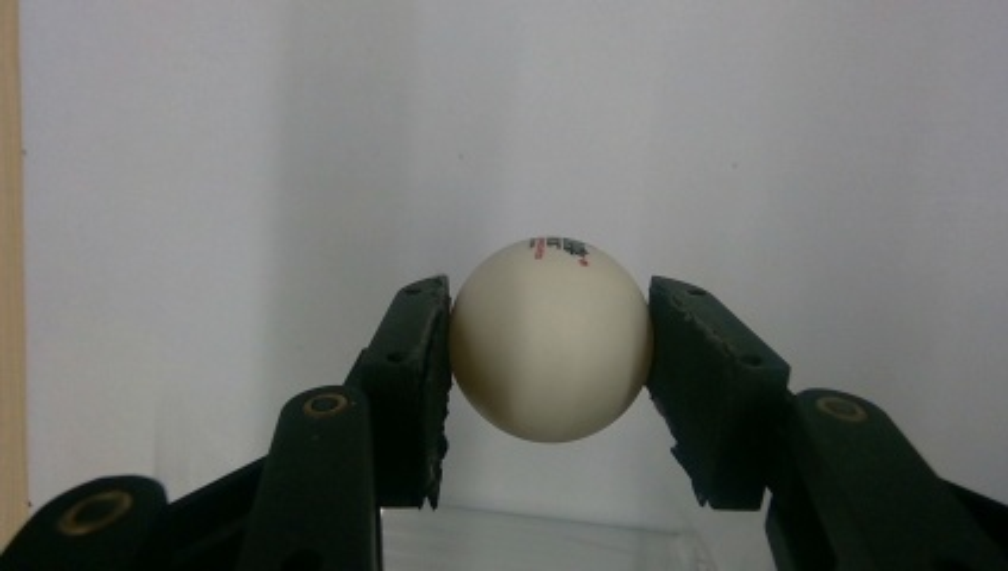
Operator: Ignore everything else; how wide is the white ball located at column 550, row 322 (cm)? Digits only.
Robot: 3.3
